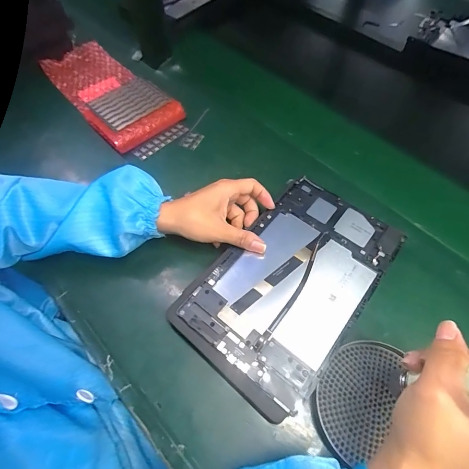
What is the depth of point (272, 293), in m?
0.334
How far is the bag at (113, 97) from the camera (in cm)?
53.7
